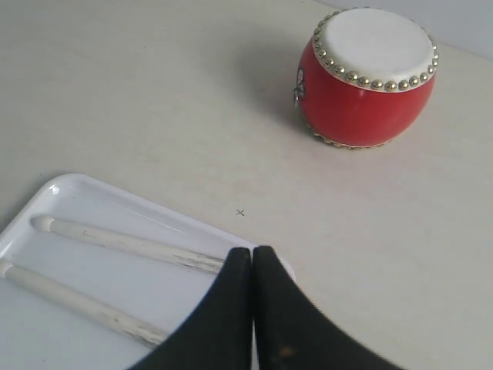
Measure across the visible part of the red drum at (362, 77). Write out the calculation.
Actual size ≈ 13.1 cm
Endpoints: (303, 54), (425, 103)
Apparent size = √((425 − 303)² + (103 − 54)²) = 131 px
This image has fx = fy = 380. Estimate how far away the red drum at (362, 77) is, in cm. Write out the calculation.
Depth = focal length × actual size / apparent size = 380 × 13.1 / 131 = 38.0 cm
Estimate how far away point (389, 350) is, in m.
0.311
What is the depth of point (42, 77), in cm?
47.1
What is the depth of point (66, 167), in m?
0.399
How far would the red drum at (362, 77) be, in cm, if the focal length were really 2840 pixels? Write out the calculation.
Depth = focal length × actual size / apparent size = 2840 × 13.1 / 131 = 284.0 cm
